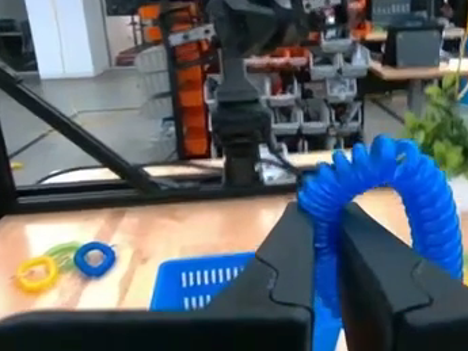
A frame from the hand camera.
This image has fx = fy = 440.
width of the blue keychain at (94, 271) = 4.0 cm.
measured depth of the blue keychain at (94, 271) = 48.3 cm.
